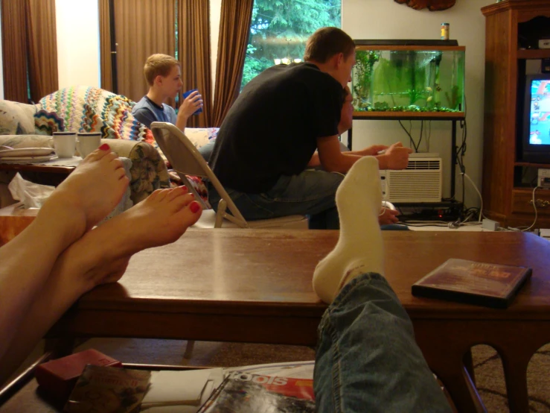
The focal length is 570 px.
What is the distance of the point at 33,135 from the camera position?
2.47 metres

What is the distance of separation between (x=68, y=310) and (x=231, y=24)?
418 cm

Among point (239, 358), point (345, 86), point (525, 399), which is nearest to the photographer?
point (525, 399)

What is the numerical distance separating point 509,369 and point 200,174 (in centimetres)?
139

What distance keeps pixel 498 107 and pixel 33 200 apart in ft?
11.0

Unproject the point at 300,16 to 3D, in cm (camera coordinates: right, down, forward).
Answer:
(22, -168, 504)

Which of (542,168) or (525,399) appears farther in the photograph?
(542,168)

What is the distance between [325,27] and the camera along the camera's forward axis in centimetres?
233

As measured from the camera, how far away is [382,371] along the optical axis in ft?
1.86

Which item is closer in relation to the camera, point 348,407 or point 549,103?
point 348,407

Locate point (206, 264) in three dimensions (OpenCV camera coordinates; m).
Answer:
(-0.13, 0.11, 1.04)

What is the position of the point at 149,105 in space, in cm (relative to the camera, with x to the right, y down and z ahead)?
(-82, -66, 371)

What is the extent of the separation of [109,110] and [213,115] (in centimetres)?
117

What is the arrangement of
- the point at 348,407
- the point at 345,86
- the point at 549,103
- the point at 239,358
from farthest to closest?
1. the point at 549,103
2. the point at 345,86
3. the point at 239,358
4. the point at 348,407

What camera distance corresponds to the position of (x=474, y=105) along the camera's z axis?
459cm

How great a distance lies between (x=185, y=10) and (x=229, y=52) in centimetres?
49

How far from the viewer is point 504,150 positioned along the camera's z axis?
4051 mm

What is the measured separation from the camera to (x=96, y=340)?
1.85 metres

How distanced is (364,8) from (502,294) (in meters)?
4.19

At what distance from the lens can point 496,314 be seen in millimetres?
800

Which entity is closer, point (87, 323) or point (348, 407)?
point (348, 407)

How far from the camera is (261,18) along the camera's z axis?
501cm

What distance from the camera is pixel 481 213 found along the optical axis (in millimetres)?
4445
